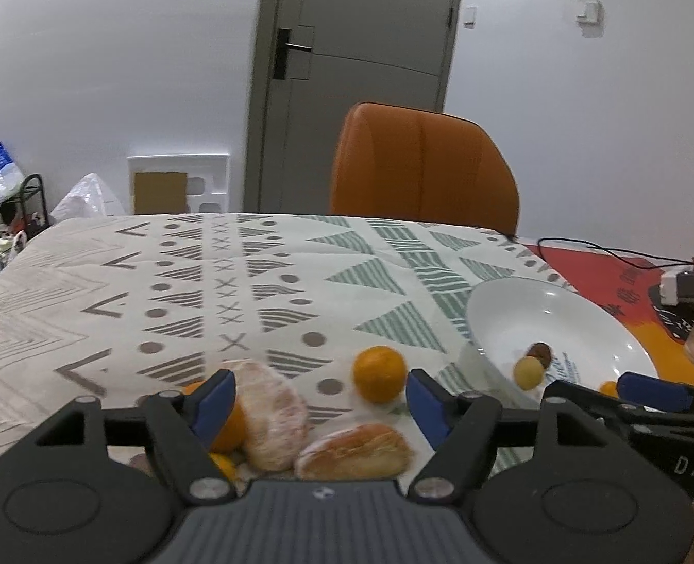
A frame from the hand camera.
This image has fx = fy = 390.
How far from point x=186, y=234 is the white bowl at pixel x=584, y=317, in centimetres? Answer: About 46.3 centimeters
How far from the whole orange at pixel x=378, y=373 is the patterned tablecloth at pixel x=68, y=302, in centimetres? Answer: About 28.2 centimeters
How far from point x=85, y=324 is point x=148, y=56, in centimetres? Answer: About 151.0 centimeters
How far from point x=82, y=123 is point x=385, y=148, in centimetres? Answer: About 141.1 centimeters
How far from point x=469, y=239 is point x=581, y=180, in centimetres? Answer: About 70.1 centimeters
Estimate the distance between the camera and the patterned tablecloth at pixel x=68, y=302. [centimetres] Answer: About 28.5 centimeters
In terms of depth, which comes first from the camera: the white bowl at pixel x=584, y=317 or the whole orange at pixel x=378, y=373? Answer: The whole orange
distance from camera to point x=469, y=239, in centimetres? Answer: About 55.3 centimeters
